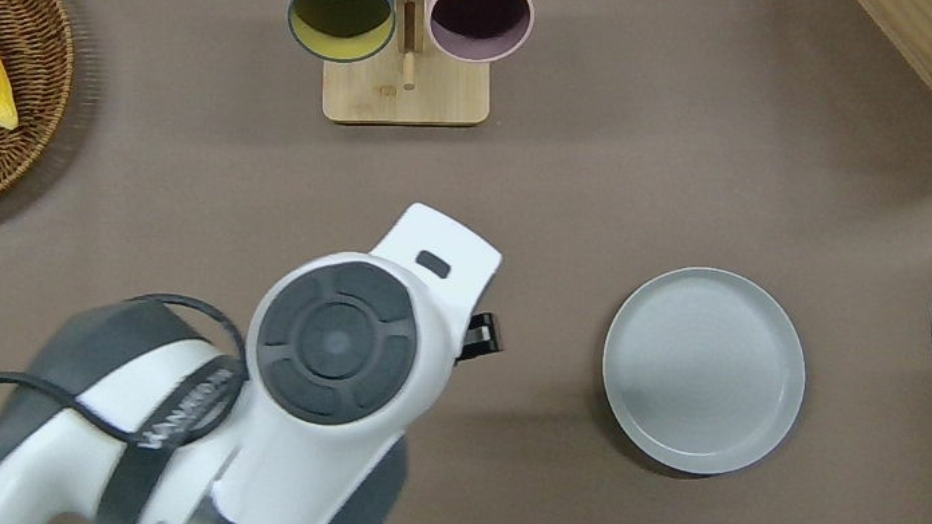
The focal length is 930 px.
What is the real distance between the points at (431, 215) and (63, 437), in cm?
23.4
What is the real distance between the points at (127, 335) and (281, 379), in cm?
9.8
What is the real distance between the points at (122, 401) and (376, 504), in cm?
12.3
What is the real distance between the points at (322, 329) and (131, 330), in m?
0.11
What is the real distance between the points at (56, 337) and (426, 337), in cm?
17.5
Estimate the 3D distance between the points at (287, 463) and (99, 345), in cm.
10.8
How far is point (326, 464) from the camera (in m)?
0.39
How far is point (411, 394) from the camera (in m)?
0.39
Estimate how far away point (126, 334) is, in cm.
43.1
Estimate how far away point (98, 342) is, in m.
0.42
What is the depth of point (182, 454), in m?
0.41
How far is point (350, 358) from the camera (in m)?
0.38
